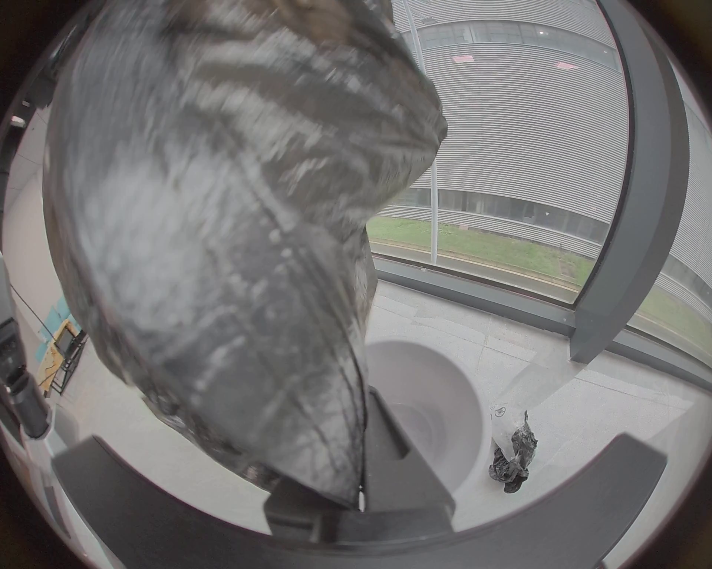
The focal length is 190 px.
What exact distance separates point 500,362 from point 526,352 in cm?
8.4

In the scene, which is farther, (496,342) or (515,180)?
(496,342)

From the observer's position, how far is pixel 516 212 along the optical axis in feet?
1.25

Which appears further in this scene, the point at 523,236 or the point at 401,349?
the point at 523,236

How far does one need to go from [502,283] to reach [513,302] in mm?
74

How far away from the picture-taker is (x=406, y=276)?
65.1 cm

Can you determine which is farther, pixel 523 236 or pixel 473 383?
pixel 523 236

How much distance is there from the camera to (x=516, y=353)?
39.8 centimetres

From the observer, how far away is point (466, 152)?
37.1cm

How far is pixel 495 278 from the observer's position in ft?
1.72

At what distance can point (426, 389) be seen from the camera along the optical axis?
0.27 m

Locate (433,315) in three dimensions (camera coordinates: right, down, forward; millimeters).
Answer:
(237, 90, 559)

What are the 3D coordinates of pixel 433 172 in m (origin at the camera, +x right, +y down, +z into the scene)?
(0.212, -0.308, 0.457)

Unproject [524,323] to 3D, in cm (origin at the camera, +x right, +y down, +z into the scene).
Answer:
(49.2, 11.1, 44.4)

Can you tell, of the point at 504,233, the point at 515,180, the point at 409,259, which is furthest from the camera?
the point at 409,259

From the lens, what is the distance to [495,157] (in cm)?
33.5

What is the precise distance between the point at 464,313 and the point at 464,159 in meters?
0.43

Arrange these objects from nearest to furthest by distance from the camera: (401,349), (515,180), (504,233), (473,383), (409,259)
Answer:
1. (473,383)
2. (401,349)
3. (515,180)
4. (504,233)
5. (409,259)

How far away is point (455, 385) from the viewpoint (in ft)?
0.72

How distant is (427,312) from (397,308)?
94mm

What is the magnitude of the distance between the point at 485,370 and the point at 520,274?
301 mm

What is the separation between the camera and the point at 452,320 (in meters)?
0.53

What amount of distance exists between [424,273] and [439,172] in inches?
12.84
